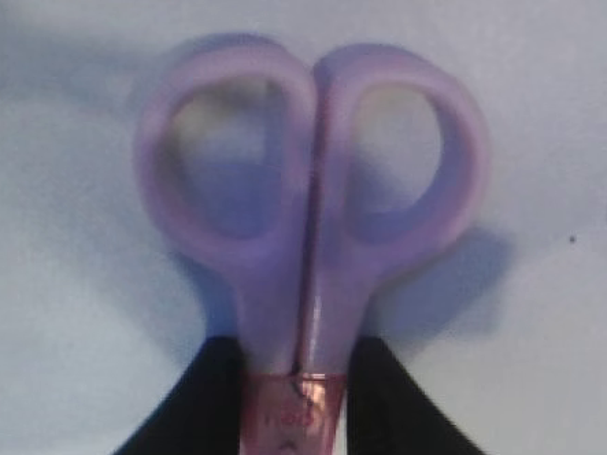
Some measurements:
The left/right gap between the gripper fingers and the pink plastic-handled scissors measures 1 mm to the right.
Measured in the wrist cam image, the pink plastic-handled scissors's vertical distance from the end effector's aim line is 25 mm up.
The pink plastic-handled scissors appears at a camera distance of 112 mm.
